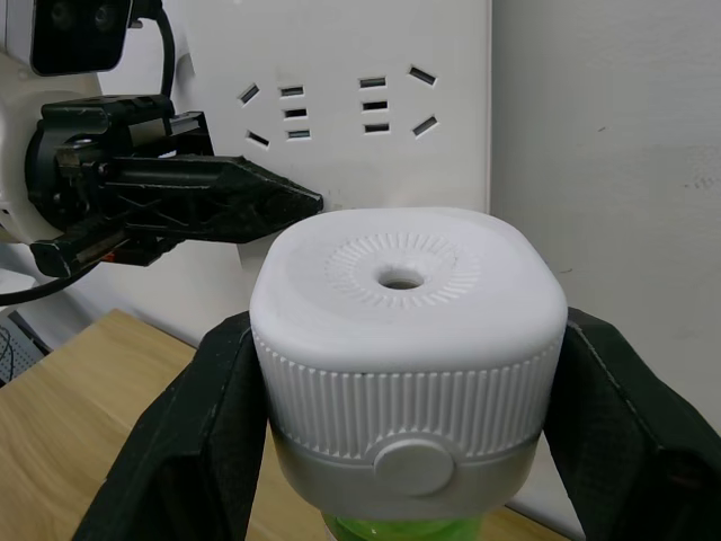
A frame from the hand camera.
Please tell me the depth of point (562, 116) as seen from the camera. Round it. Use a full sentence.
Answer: From where the picture was taken, point (562, 116) is about 6 inches away.
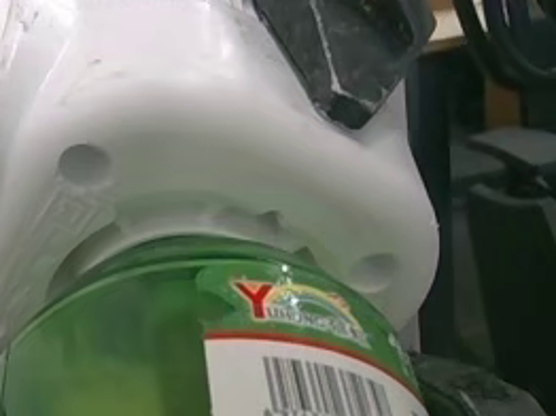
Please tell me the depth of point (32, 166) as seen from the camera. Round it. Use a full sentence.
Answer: From where the picture was taken, point (32, 166) is about 3 inches away.
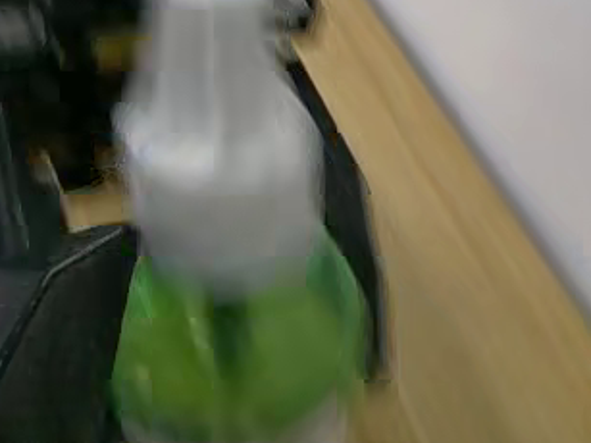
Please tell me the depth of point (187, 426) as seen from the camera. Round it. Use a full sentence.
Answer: From where the picture was taken, point (187, 426) is about 5 inches away.
